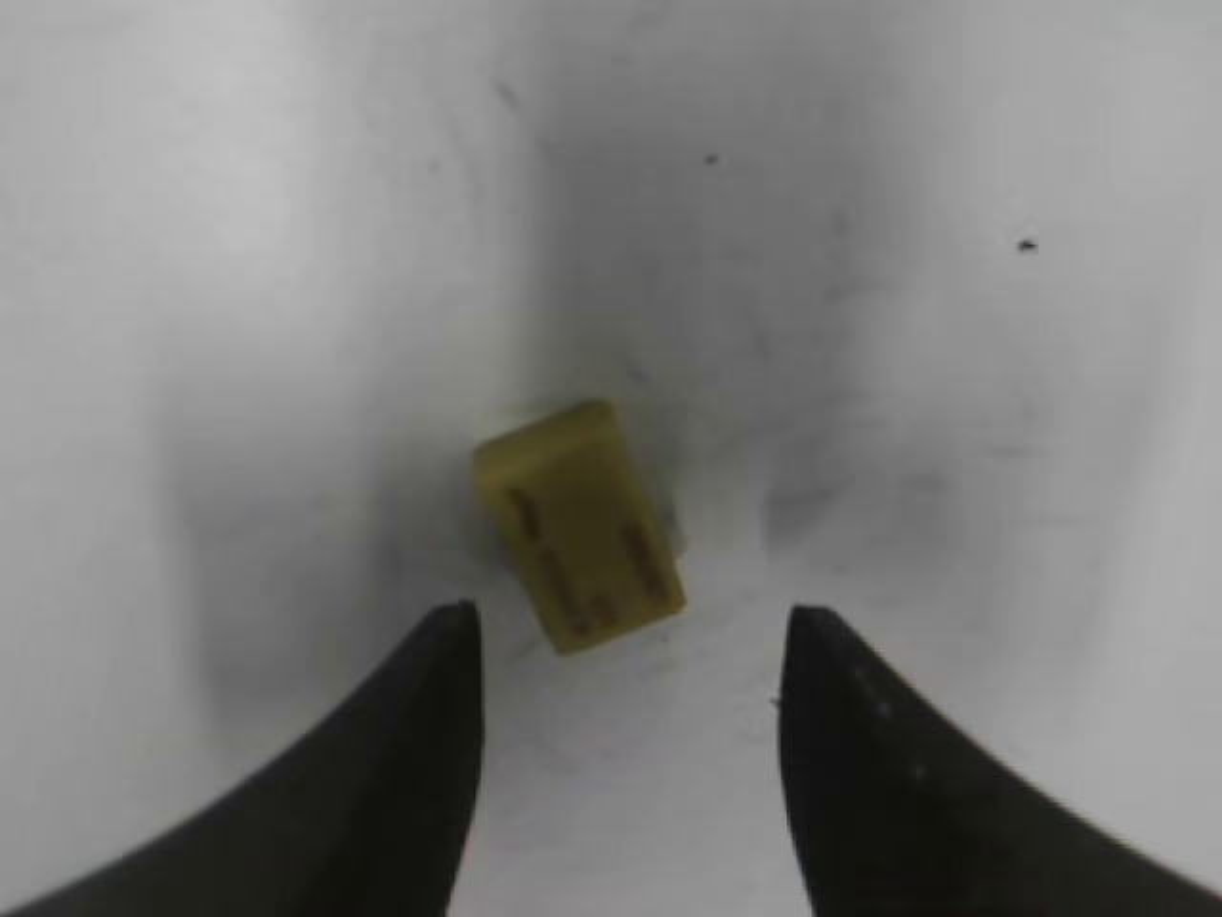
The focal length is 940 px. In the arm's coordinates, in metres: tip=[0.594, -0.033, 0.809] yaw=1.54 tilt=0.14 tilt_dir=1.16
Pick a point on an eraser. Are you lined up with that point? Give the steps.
Eraser: pixel (579, 524)
Where the gripper would land: (609, 586)
Error right in the picture ≈ -0.004 m
Error up in the picture ≈ 0.012 m
Picture right, in the arm's axes = (cos(yaw), sin(yaw)) = (cos(1.54), sin(1.54)) = (0.031, 1.000)
Picture up, in the arm's axes = (-sin(yaw), cos(yaw)) = (-1.000, 0.031)
Move = error right · picture right + error up · picture up = -0.004 · (0.031, 1.000) + 0.012 · (-1.000, 0.031) = (-0.012, -0.004) m
Target = tip + move = (0.594, -0.033) + (-0.012, -0.004) = (0.582, -0.037) m
Length of the move = √((-0.012)² + (-0.004)²) = 0.013 m
Lined up (within 0.02 m)? 0.013 < 0.02, so yes
